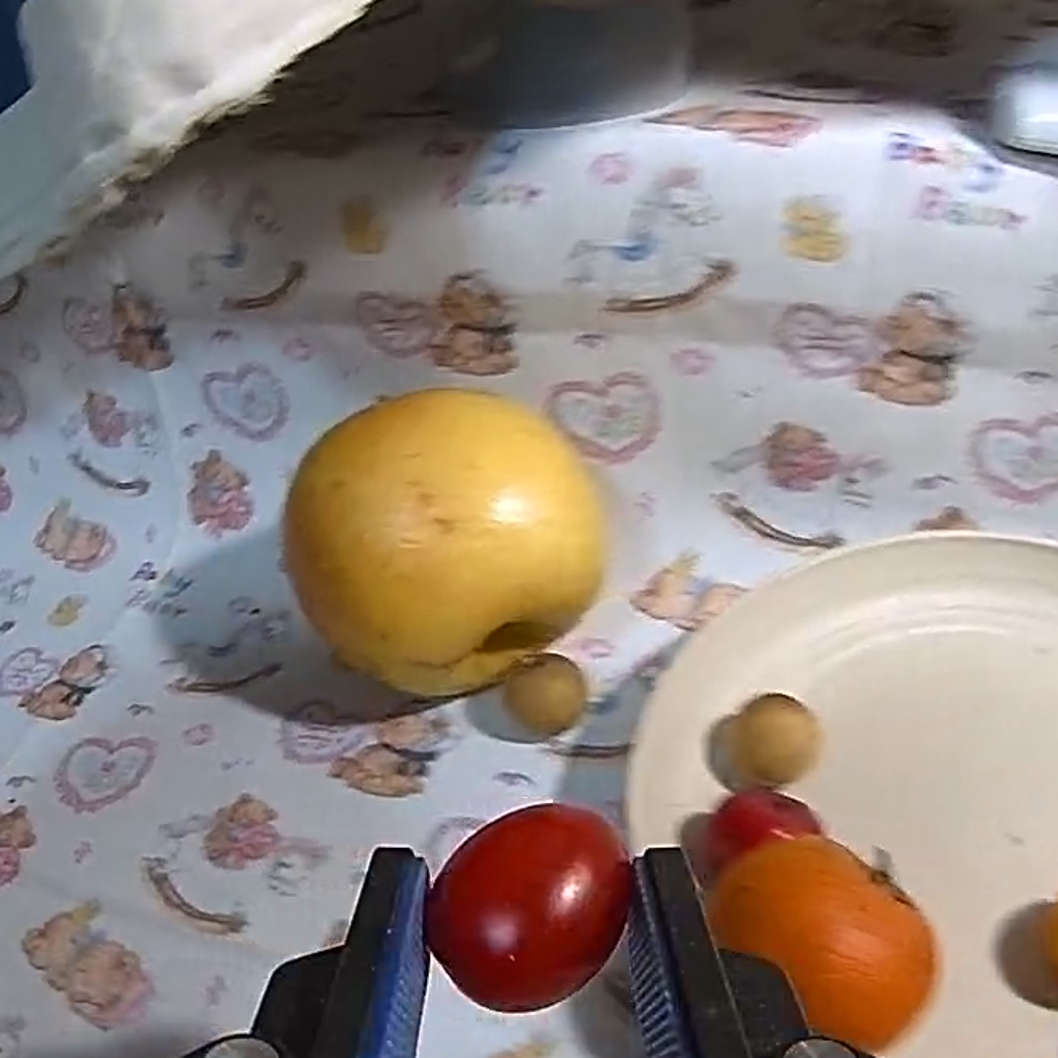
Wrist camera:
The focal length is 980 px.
Out of the yellow apple and the red tomato located at [531, 904], the one further from the camera is the yellow apple.
The red tomato located at [531, 904] is roughly 27 mm across.
From the image, the width of the yellow apple is estimated at 83 mm.
